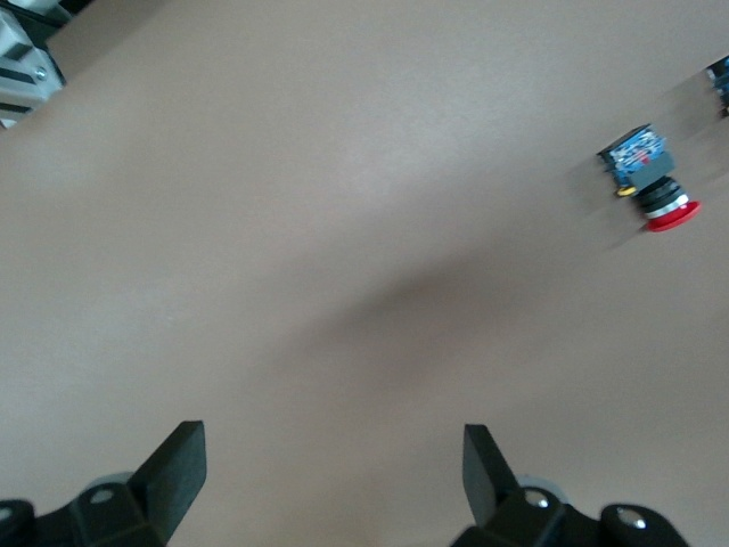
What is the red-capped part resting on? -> the plain beige-grey surface
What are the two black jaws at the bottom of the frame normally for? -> They close on objects to grip and hold them.
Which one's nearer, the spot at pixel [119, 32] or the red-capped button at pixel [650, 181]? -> the red-capped button at pixel [650, 181]
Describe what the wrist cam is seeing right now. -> Mostly a plain beige-grey surface with soft shadows, and two black gripper fingers coming in at the bottom. A small part with a red cap, black collar and blue body sits at the upper right, with a bit of another blue item cut off at the right edge. Some white and black hardware is partly visible in the top left corner.
